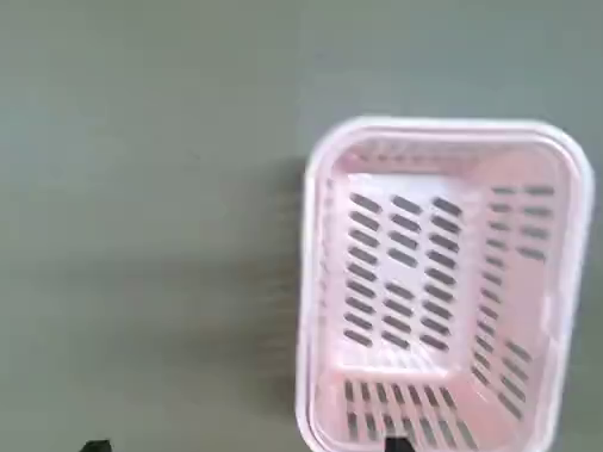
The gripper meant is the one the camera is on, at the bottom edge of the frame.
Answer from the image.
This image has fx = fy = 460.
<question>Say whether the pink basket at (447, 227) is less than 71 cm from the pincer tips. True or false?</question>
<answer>true</answer>
